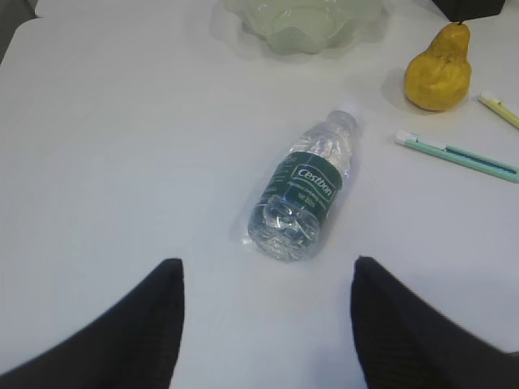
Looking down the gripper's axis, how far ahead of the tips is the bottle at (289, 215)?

19 centimeters

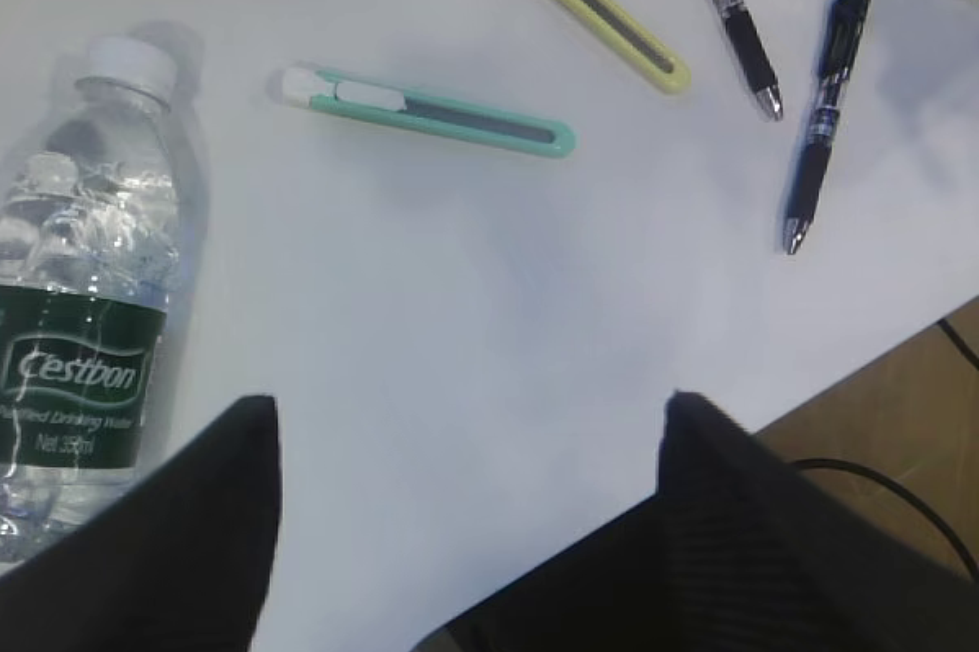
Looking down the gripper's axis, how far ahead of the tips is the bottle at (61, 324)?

13 centimeters

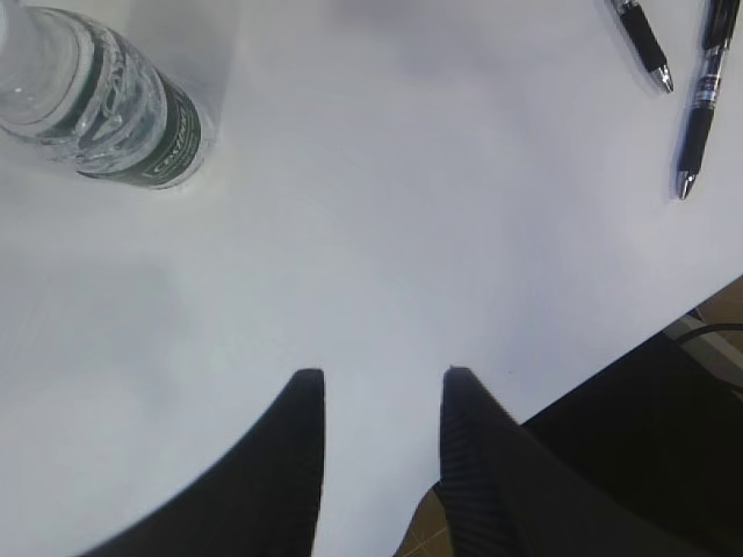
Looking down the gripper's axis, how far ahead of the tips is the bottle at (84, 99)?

12 centimeters

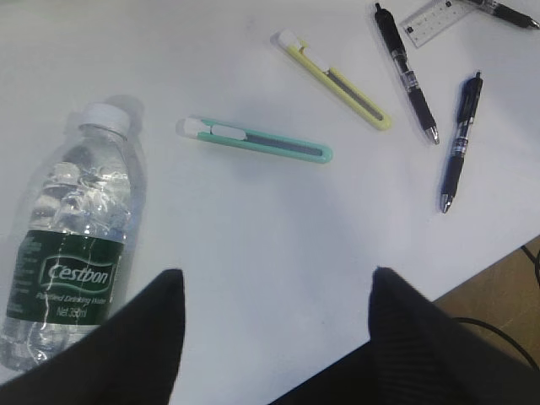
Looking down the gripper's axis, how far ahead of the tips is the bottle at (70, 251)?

13 centimeters

